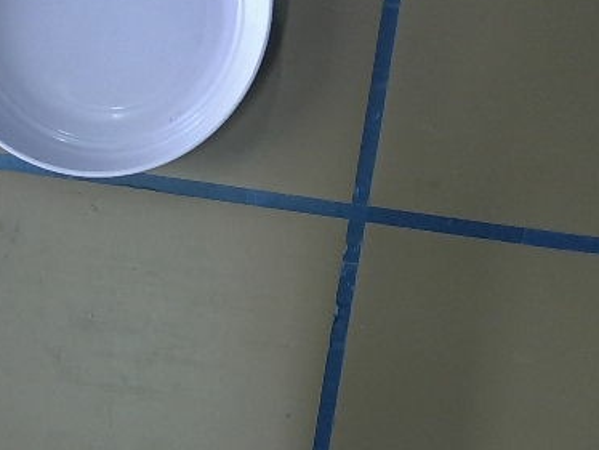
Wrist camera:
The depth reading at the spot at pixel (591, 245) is 0.45 meters.
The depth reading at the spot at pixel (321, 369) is 0.45 meters.
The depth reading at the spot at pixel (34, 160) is 0.42 meters.
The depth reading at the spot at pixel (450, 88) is 0.44 meters.
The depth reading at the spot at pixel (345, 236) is 0.45 meters.
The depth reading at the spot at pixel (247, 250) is 0.45 meters.
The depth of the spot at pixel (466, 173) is 0.44 meters.
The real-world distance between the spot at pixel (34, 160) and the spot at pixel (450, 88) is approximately 0.24 meters.
